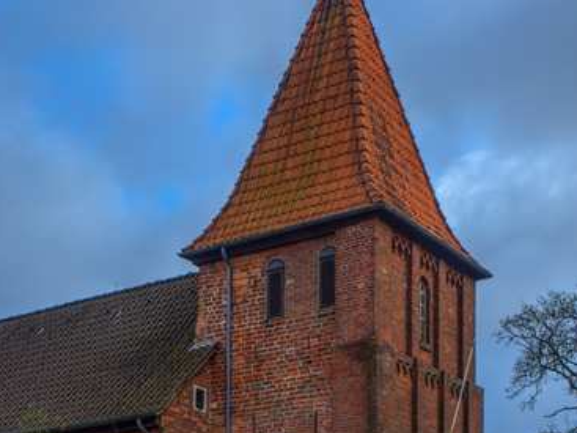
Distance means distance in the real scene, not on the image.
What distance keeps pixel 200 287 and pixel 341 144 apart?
168 inches

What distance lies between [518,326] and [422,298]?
10604 millimetres

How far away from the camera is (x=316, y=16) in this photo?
28885 millimetres

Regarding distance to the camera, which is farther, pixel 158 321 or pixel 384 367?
pixel 158 321

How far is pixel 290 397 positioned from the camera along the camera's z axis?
24877 millimetres

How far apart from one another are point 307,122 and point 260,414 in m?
6.54

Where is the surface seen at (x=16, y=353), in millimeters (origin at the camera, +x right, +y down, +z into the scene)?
(-6771, 3406, 31151)

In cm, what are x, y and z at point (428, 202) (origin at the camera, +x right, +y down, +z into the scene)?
(303, -30, 2811)

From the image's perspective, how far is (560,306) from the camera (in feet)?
117

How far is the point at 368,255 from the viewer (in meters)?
24.5

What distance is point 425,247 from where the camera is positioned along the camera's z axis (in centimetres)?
2665

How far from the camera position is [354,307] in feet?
79.9

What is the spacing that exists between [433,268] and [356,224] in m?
2.84

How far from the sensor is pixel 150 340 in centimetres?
2804

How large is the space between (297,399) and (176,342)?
3.77 metres

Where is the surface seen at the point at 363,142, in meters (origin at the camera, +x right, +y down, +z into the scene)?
(1.52, -1.49, 26.11)

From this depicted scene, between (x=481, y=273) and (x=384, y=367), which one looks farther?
(x=481, y=273)

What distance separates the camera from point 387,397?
78.8ft

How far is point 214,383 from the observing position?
25872mm

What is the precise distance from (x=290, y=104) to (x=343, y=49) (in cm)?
168
